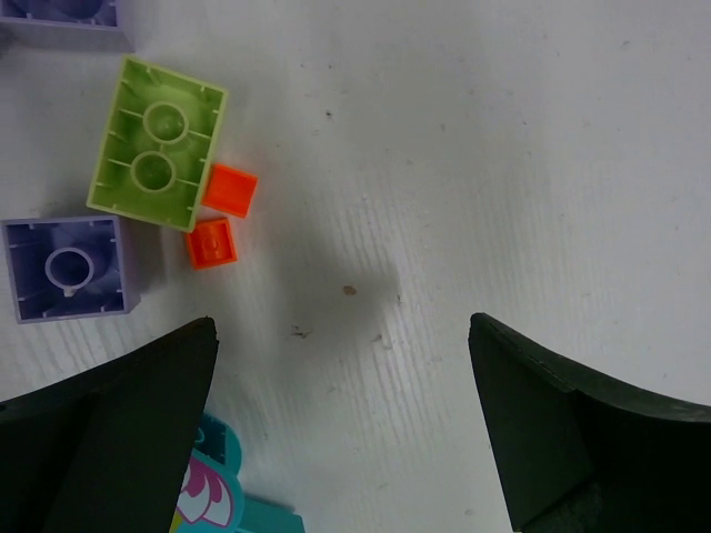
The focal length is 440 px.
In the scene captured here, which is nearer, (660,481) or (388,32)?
(660,481)

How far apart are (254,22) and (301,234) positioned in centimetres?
7.9

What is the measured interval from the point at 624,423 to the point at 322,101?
147mm

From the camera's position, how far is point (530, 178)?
0.646 ft

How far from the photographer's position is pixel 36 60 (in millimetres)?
143

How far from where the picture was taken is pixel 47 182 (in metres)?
0.148

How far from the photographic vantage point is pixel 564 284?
0.688 ft

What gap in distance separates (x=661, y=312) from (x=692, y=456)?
0.704 ft

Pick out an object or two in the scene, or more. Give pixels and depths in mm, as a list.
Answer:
- purple brick [70,281]: 136 mm
- lime brick [158,141]: 136 mm

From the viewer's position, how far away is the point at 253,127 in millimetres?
163

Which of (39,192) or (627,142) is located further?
(627,142)

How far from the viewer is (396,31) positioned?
0.172 metres

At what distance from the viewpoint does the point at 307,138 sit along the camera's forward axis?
0.555 ft

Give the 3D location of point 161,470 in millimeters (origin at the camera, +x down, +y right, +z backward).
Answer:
(49, -48, -107)

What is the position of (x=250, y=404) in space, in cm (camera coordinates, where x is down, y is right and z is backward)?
(5.5, -4.3, -17.7)

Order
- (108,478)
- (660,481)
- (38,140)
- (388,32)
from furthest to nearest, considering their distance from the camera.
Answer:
(388,32)
(38,140)
(108,478)
(660,481)

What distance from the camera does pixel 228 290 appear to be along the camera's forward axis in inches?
6.65

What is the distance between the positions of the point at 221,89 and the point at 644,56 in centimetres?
19.6
